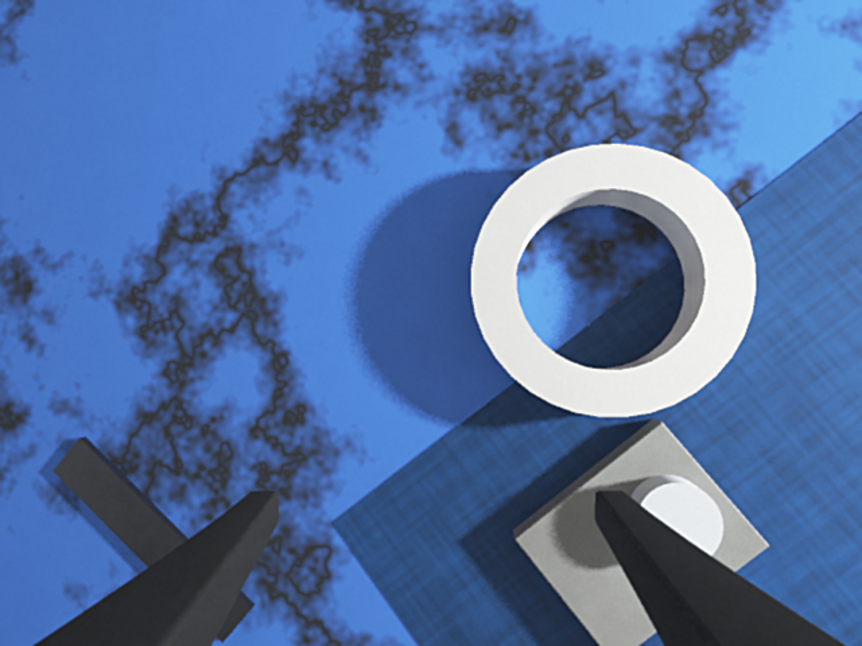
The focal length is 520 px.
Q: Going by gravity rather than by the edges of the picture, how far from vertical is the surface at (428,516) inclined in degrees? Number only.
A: 90
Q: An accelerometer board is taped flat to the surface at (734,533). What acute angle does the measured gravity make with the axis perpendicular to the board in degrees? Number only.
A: 0
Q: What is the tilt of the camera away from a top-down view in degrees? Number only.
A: 8
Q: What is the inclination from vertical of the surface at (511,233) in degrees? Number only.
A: 90
